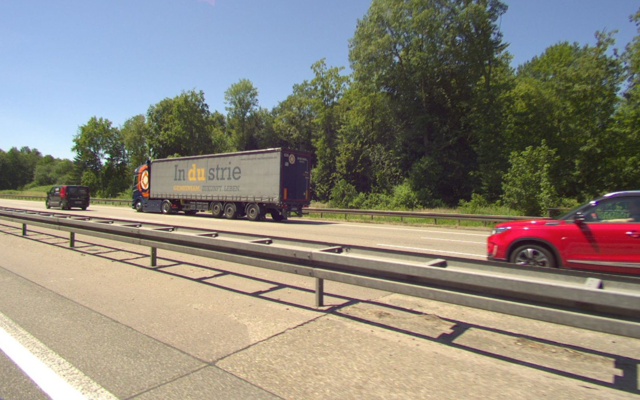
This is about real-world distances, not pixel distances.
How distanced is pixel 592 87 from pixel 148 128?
7080 centimetres

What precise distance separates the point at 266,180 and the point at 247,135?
142 ft

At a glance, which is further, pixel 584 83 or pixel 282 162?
pixel 584 83

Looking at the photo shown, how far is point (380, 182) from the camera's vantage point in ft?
162

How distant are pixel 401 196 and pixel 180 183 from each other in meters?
26.7

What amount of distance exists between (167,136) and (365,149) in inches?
1376

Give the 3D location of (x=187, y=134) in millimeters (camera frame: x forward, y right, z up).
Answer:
(66376, -22574, 10790)

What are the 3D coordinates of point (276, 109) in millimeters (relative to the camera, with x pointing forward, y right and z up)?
(76660, -8389, 17141)

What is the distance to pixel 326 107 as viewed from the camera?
5191 centimetres

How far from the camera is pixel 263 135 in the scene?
235 ft

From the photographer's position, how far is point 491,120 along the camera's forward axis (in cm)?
3967

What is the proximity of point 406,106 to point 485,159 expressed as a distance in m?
10.7

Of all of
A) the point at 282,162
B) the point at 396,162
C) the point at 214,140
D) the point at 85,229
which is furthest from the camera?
the point at 214,140

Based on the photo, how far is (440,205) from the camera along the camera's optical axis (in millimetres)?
43527

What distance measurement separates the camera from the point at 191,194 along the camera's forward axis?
2621 centimetres

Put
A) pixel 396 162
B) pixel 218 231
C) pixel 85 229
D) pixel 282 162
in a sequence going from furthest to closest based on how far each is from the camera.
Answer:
1. pixel 396 162
2. pixel 282 162
3. pixel 218 231
4. pixel 85 229

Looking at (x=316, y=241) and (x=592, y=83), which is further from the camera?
(x=592, y=83)

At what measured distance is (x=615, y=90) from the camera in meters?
35.4

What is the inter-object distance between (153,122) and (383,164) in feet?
150

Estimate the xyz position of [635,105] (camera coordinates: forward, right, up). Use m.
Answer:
(41.44, 31.05, 9.15)

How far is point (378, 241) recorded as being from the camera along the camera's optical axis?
44.3 feet

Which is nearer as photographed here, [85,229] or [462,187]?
[85,229]

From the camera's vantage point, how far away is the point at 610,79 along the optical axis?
108 ft
